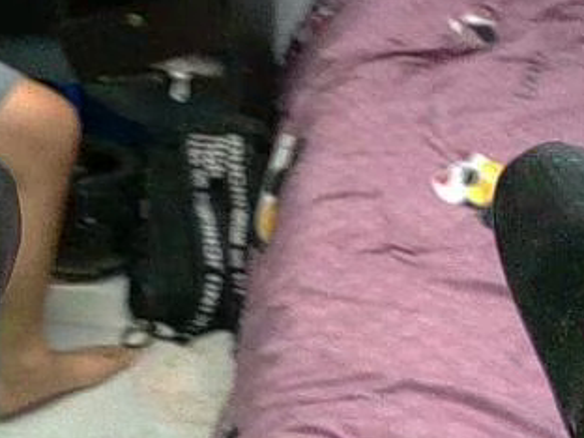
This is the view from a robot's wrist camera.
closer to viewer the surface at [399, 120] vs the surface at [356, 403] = The surface at [356, 403].
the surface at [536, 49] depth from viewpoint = 113 cm.
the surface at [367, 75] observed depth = 109 cm.
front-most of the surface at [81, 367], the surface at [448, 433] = The surface at [448, 433].
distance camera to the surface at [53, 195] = 97 cm.
